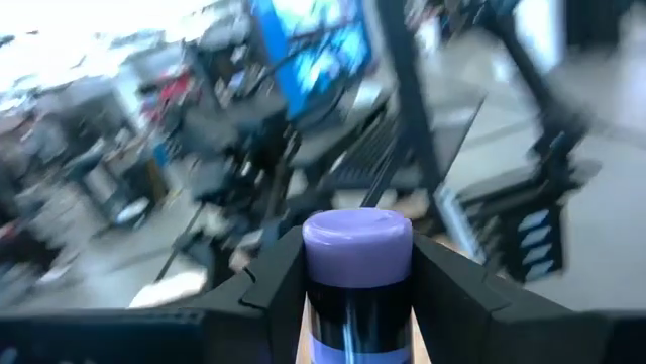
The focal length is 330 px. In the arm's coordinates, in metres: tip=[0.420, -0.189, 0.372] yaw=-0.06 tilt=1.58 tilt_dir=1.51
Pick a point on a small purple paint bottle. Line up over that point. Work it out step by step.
Small purple paint bottle: at (357, 278)
Going straight down, the gripper lands at: (356, 242)
Gap right in the picture ≈ -0.001 m
Gap up in the picture ≈ -0.024 m
Picture right, in the arm's axes = (cos(yaw), sin(yaw)) = (cos(-0.06), sin(-0.06)) = (0.998, -0.060)
Picture up, in the arm's axes = (-sin(yaw), cos(yaw)) = (0.060, 0.998)
Move = gap right × picture right + gap up × picture up = -0.001 × (0.998, -0.060) + (-0.024) × (0.060, 0.998) = (-0.002, -0.024) m
Goal = tip + move = (0.420, -0.189) + (-0.002, -0.024) = (0.418, -0.213) m
Length of the move = √((-0.002)² + (-0.024)²) = 0.024 m
Lined up before moving (within 0.02 m)? 0.024 ≥ 0.02, so no
